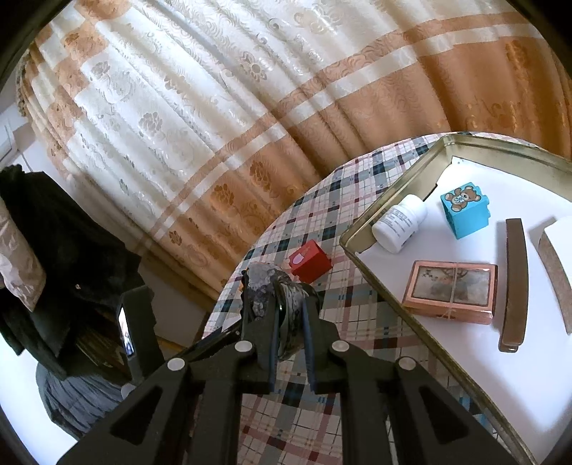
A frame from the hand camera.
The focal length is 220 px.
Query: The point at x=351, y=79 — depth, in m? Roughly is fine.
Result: roughly 0.30m
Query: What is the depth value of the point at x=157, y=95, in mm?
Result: roughly 457mm
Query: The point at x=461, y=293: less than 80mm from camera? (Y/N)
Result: N
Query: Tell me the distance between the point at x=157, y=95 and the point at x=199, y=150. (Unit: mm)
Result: roughly 242mm
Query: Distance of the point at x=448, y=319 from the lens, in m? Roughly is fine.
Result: roughly 0.12m
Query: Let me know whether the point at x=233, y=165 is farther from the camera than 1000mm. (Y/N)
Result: N
